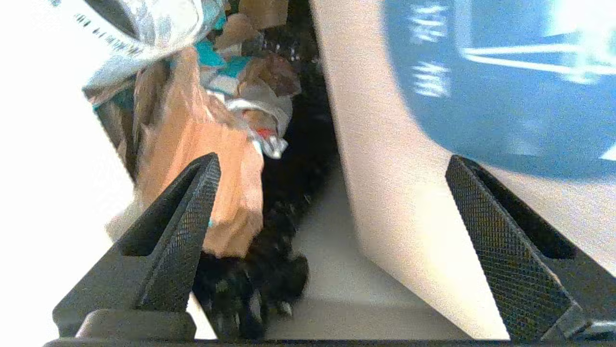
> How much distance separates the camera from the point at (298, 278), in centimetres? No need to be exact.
31 centimetres
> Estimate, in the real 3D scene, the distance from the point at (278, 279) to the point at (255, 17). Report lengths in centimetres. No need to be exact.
31 centimetres
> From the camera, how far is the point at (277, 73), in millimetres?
479 millimetres
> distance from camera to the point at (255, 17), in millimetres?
388 millimetres
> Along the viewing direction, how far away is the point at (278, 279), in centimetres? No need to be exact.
30 centimetres
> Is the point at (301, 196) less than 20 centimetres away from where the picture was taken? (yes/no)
No
